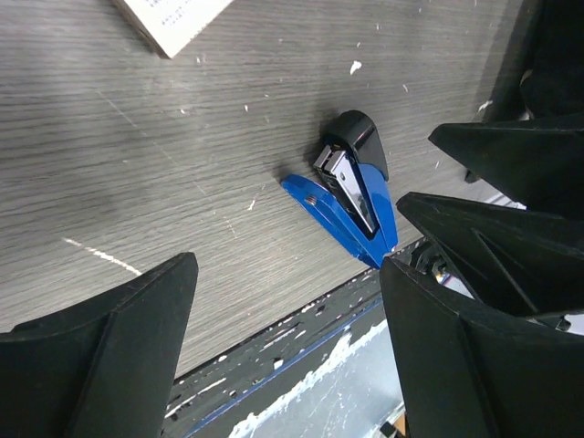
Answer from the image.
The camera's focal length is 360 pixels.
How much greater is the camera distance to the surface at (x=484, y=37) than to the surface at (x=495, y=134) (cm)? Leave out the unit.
12.1
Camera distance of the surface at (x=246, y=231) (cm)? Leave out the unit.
22.0
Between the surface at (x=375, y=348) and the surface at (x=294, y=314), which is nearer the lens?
surface at (x=294, y=314)
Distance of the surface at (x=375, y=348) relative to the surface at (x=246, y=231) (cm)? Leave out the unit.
34.3
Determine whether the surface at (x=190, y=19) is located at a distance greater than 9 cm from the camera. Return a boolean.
True
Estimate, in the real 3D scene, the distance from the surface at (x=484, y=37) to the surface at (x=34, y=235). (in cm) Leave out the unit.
36.4
